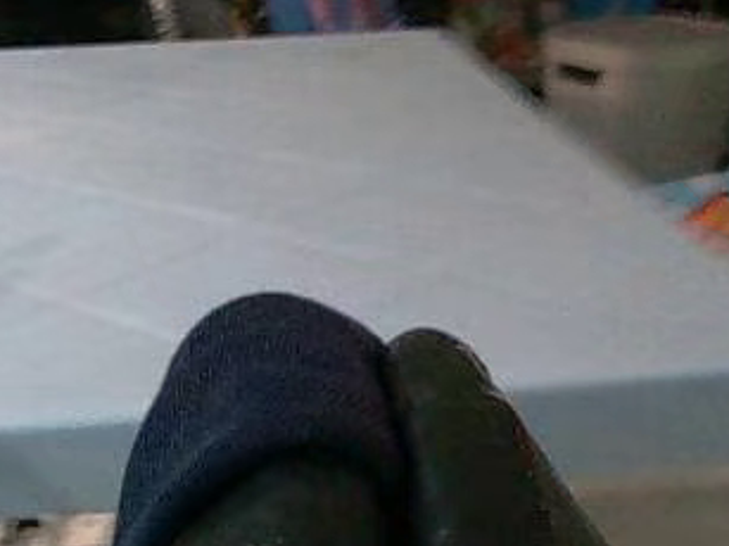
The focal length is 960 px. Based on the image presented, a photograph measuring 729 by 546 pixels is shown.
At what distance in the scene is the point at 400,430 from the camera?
0.077 m

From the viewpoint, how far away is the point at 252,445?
0.065m

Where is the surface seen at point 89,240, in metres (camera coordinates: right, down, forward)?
(-0.124, -0.014, 0.428)

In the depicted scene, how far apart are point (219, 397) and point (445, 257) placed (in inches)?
13.14

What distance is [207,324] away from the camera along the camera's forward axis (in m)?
0.089

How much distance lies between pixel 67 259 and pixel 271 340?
350 millimetres

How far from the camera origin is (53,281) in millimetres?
387

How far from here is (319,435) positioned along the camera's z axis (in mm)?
67

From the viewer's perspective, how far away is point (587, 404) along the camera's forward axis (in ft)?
1.027

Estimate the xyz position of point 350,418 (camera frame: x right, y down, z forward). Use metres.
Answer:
(-0.001, 0.011, 0.070)

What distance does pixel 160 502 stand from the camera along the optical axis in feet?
0.211

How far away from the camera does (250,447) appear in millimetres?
65

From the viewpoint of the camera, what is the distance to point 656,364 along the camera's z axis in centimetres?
32.0

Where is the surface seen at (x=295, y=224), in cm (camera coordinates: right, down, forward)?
(-3.2, -2.2, 44.2)

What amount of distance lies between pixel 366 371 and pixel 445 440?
1.1 cm

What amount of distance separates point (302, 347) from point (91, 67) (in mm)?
775

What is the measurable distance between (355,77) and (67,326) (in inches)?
17.97
